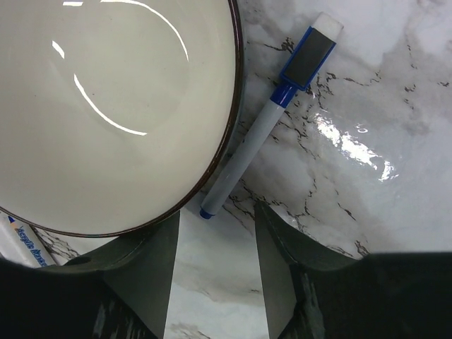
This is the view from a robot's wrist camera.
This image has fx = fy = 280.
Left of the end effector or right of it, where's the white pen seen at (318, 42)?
Right.
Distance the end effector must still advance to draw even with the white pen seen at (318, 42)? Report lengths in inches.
1.2 inches.
